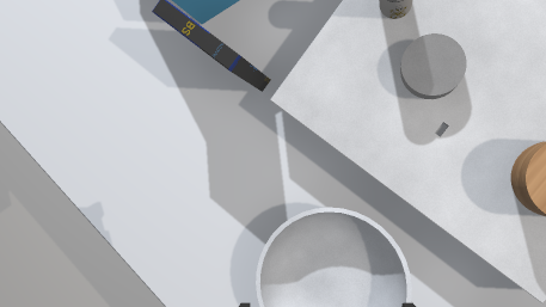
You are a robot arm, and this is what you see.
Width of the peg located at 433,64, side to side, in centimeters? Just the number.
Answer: 4
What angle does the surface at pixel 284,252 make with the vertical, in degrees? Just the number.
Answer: 44
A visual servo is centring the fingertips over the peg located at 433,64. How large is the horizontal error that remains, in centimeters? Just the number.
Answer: 11
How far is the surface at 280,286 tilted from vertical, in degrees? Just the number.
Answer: 44
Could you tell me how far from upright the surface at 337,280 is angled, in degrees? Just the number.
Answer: 90
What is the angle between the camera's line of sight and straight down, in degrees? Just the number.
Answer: 13
